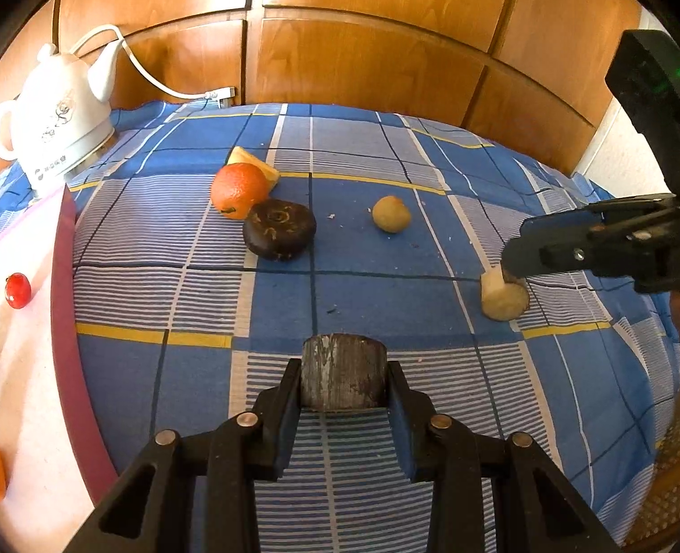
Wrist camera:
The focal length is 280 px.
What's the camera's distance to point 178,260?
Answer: approx. 14.8 cm
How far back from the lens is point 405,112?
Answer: approx. 40.6 cm
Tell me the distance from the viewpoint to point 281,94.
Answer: approx. 36.2 cm
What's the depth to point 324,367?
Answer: approx. 9.4 cm
